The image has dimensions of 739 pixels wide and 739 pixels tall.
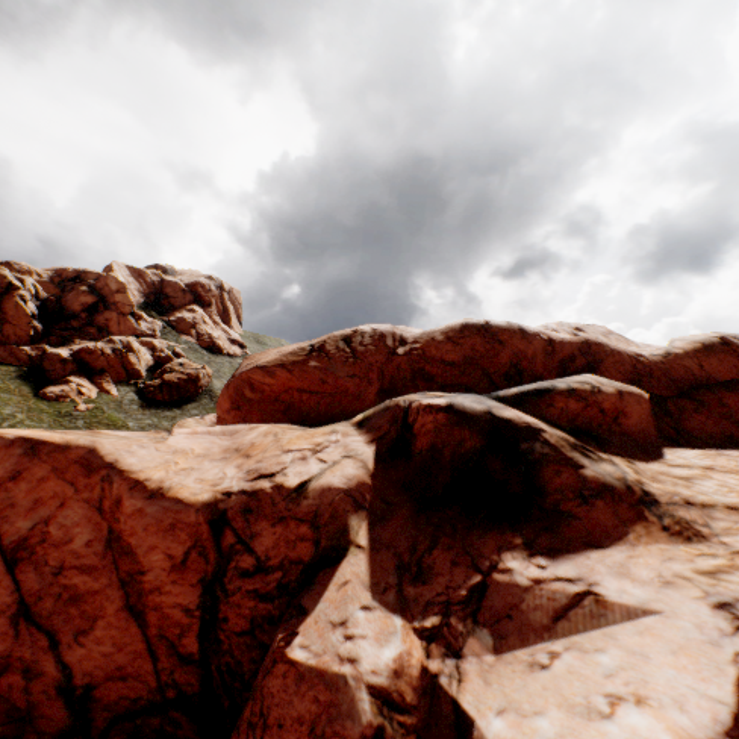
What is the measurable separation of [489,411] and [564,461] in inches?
126

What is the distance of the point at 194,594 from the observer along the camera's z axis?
15.1 metres

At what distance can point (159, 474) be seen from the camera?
16683 mm

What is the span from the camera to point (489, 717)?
10.5 metres

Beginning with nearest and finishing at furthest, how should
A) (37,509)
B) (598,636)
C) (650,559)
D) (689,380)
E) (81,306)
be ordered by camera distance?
(598,636) → (650,559) → (37,509) → (689,380) → (81,306)

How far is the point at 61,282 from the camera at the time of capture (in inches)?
2807

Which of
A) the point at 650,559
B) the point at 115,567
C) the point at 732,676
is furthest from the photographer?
the point at 115,567

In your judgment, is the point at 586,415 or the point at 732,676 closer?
the point at 732,676

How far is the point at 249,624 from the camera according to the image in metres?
14.5

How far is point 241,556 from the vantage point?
1528 cm

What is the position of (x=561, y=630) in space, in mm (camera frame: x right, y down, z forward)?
(4725, 6443, 12130)

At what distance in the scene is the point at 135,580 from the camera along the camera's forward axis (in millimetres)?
15321

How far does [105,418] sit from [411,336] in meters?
40.8

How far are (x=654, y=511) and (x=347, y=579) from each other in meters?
9.59

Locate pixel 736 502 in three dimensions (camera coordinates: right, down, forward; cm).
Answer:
(1134, 409, 1521)

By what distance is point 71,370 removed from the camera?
57216 mm

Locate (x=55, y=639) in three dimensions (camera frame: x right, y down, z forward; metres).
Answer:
(-10.01, 8.61, 15.42)

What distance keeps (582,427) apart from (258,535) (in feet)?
43.3

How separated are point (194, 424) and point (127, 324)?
156ft

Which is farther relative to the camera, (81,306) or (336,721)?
(81,306)

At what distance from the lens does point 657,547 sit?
45.8ft

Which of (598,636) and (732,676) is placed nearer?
(732,676)

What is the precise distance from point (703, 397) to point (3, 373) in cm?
6410
